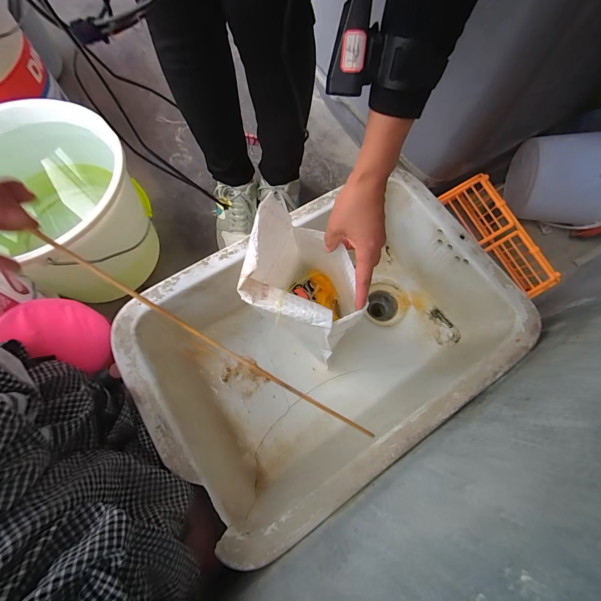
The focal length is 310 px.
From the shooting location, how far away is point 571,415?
27.4cm

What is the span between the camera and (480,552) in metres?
0.20

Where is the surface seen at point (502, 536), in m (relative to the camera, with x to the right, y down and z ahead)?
(0.136, 0.159, 0.206)

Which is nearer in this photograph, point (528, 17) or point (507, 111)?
point (528, 17)

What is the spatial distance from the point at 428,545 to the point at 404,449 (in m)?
0.18

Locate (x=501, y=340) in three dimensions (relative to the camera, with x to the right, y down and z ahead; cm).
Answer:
(31.9, 6.3, 48.9)

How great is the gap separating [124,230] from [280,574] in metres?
0.56

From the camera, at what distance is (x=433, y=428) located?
0.43m

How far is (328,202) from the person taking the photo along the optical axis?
540 millimetres

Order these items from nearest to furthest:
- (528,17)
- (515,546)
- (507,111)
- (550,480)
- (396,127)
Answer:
(515,546)
(550,480)
(396,127)
(528,17)
(507,111)

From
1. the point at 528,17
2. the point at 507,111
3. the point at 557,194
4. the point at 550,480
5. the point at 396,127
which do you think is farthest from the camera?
the point at 557,194

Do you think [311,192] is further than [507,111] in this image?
Yes

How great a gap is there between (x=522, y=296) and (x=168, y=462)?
58.0 centimetres

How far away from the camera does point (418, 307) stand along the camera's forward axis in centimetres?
66.0

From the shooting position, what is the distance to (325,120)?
862 millimetres

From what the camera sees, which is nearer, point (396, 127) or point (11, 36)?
point (396, 127)

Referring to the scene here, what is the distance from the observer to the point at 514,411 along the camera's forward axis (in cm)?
34.4

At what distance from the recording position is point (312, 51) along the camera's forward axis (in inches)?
17.06

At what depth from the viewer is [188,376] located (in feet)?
1.80

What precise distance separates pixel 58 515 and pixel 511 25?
29.43 inches

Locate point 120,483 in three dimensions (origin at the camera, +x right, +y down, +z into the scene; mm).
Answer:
(-193, 196, 329)

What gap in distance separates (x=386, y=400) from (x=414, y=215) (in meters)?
0.35

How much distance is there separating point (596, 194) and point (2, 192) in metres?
0.91
